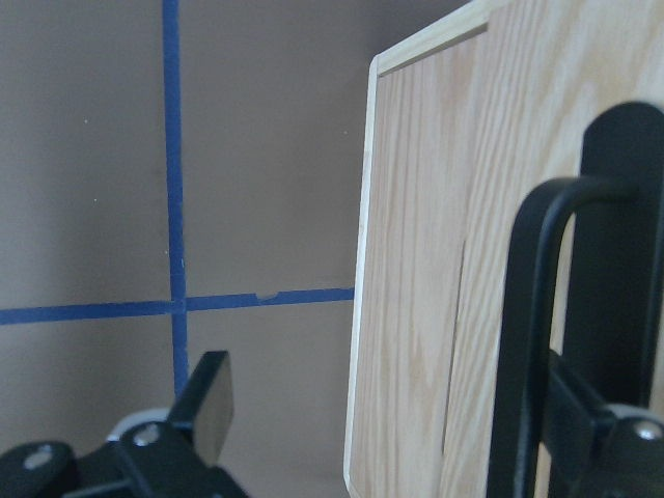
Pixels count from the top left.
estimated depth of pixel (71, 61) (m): 0.294
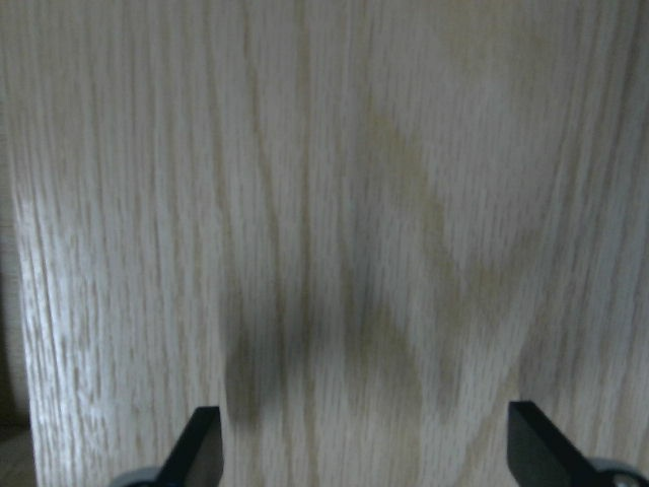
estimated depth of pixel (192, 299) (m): 0.163
